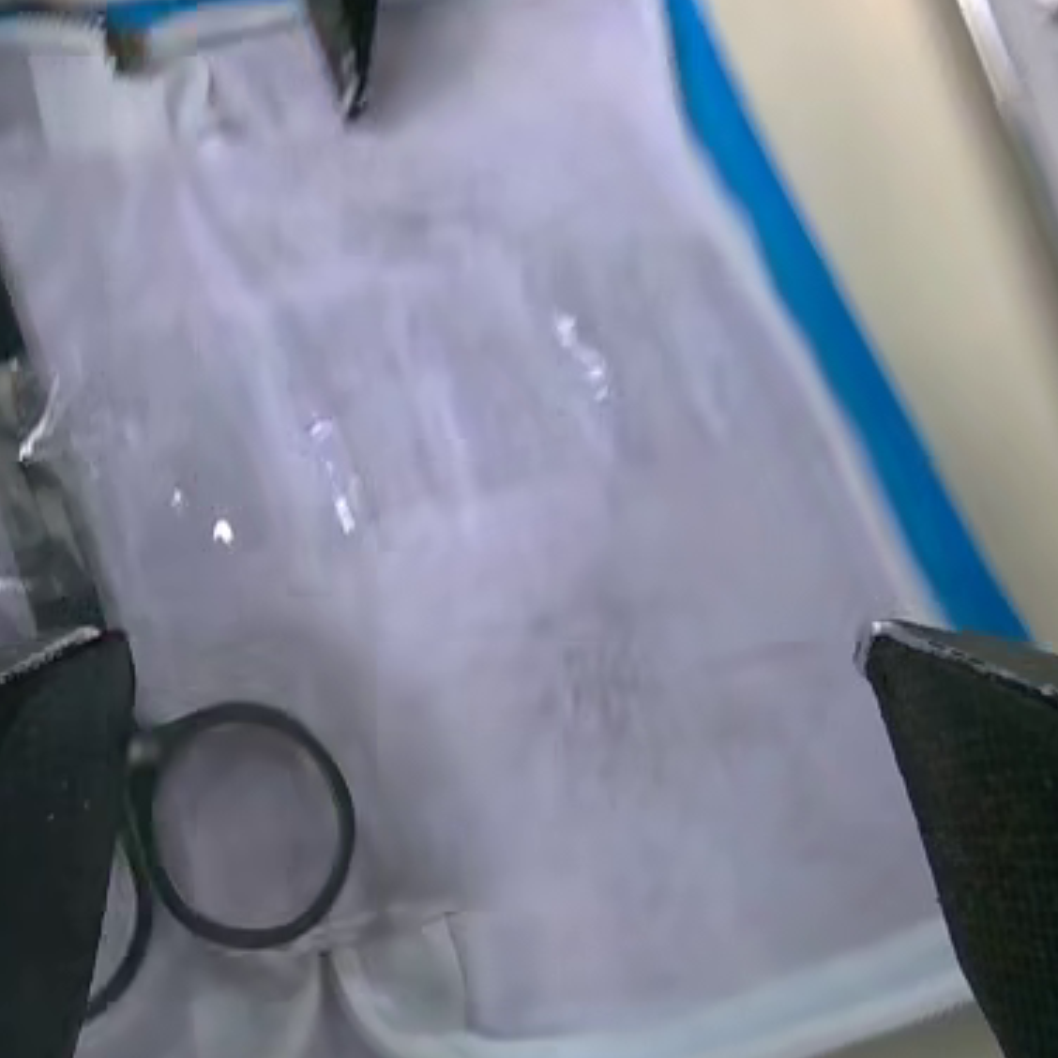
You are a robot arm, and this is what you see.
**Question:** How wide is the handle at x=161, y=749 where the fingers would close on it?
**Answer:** Around 2.4 cm, I'd say.

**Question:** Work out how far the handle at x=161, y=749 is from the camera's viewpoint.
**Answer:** It's about 12.3 cm away.

